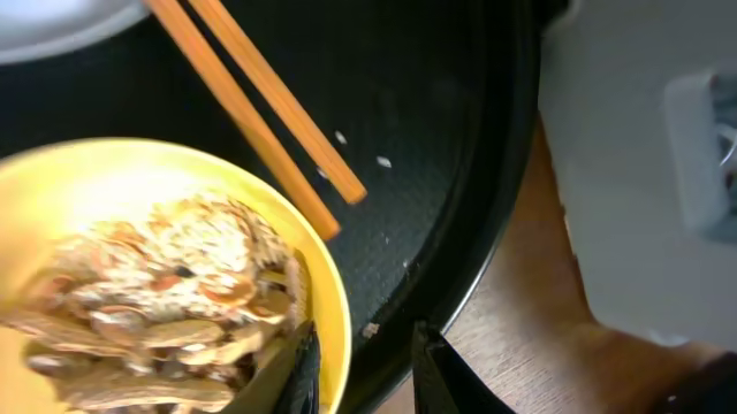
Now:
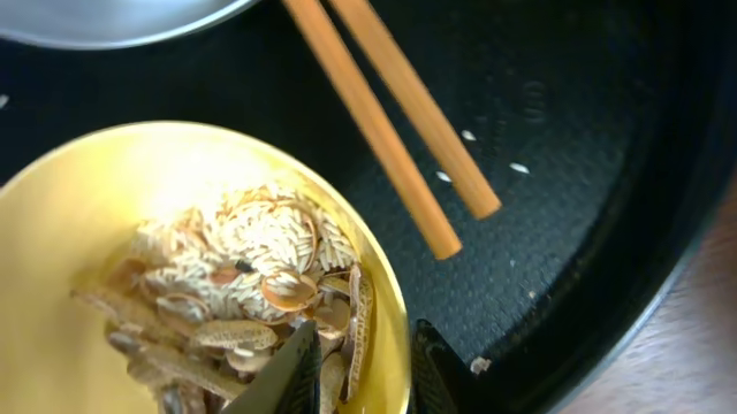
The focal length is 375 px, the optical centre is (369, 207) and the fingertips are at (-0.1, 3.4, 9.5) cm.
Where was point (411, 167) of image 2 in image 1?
[293, 168]
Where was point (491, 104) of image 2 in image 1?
[356, 112]
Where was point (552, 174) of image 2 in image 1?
[409, 165]
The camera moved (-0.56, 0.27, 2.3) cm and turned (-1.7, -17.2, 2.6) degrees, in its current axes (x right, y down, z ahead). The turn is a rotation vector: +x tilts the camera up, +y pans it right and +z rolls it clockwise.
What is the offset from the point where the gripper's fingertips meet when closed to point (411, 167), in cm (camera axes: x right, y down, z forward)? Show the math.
In image 1: (293, 168)
Lens distortion: small
With the camera's turn undone = (293, 168) rotated by (1.7, 17.2, -2.6) degrees = (405, 158)
Disparity in y = 158 - 167 = -9 px, too small to triangulate
Estimated depth ~ 10.3 cm
Right of the camera = (x - centre x) * depth / focal length = (411 - 369) * 10.3 / 375 = 1.2 cm
Down from the camera = (y - centre y) * depth / focal length = (167 - 207) * 10.3 / 375 = -1.1 cm
Offset = (right, down, depth) - fingertips = (1.2, -1.1, 10.3) - (-0.1, 3.4, 9.5) = (1.3, -4.5, 0.8) cm
Between the fingers? no
